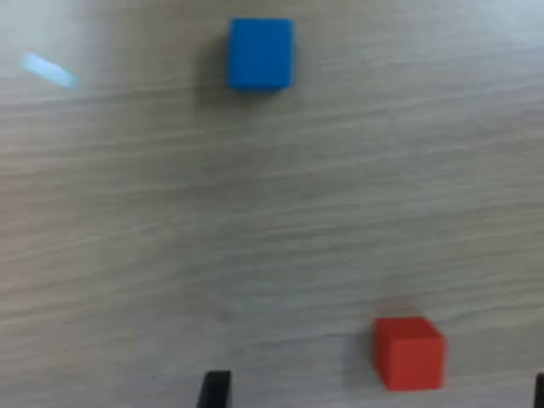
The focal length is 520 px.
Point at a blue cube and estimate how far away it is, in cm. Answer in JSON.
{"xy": [261, 42], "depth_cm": 20.6}
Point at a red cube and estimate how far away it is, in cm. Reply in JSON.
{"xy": [410, 346], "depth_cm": 23.4}
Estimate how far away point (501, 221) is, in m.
0.26
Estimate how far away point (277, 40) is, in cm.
20.6
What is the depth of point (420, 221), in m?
0.25
